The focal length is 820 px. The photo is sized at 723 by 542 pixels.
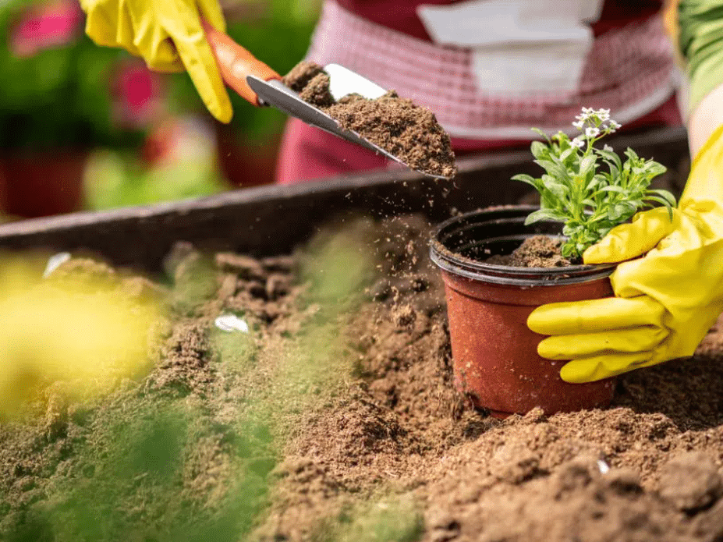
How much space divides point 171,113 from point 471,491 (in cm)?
288

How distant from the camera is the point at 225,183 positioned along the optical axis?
12.9 ft

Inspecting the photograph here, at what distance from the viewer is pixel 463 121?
90.4 inches

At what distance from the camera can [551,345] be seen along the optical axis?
1.47 meters

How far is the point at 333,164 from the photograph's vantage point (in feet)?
8.16

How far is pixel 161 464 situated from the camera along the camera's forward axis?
1381mm

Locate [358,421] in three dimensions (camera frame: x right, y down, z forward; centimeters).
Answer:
(-1, 28, 153)

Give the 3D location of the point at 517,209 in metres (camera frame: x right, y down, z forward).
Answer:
(0.33, -0.13, 1.71)

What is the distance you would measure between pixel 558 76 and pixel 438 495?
137 cm

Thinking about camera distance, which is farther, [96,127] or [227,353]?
[96,127]

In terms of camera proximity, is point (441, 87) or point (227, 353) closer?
point (227, 353)

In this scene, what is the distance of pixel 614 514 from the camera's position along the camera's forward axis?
1.09 metres

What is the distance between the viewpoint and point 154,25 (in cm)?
187

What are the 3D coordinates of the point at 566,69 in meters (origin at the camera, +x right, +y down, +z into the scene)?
(0.56, -0.55, 2.25)

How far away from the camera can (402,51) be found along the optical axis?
7.49ft

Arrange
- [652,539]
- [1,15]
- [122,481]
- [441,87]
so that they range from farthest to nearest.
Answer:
[1,15]
[441,87]
[122,481]
[652,539]

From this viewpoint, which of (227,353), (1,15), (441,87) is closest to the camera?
(227,353)

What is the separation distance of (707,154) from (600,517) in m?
0.97

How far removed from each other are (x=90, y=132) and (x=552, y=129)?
221cm

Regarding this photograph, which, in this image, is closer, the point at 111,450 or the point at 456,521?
the point at 456,521

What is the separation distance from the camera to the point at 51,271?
6.37ft

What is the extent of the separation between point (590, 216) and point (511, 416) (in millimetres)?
411

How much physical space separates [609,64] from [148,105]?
6.87 feet
